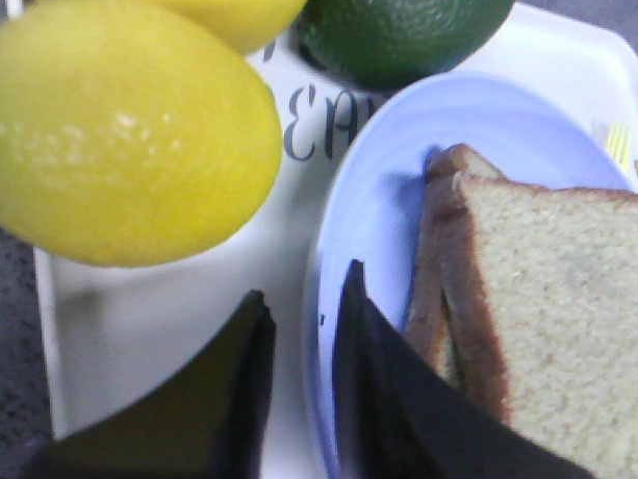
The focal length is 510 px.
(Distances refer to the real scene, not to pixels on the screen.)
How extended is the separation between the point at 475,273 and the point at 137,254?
0.104m

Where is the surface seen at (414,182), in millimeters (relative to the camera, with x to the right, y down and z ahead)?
(39, -23, 208)

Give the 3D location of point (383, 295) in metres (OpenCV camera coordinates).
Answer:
(0.024, 0.021, 0.190)

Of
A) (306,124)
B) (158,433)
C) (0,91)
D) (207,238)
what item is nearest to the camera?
(158,433)

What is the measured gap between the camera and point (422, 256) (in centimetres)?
18.9

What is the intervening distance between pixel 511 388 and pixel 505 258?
41 mm

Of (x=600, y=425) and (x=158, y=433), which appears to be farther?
(x=600, y=425)

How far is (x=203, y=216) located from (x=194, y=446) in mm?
59

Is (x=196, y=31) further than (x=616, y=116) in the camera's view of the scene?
No

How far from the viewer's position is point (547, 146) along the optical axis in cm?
24.4

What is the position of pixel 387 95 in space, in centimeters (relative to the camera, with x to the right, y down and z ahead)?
(3.0, -6.3, 22.1)

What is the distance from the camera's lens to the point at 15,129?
9.2 centimetres

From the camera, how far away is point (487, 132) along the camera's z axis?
0.229 metres

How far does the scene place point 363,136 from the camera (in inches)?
6.59

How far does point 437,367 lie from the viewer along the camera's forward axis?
6.54 inches

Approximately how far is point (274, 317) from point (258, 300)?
54 mm

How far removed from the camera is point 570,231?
18.2 centimetres

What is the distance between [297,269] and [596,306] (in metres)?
0.101

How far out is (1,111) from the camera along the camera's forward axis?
0.300 ft

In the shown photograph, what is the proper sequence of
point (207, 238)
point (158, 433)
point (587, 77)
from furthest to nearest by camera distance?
1. point (587, 77)
2. point (207, 238)
3. point (158, 433)

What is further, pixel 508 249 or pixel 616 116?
pixel 616 116

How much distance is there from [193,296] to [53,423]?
0.049m

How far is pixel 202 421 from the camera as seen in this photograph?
0.068m
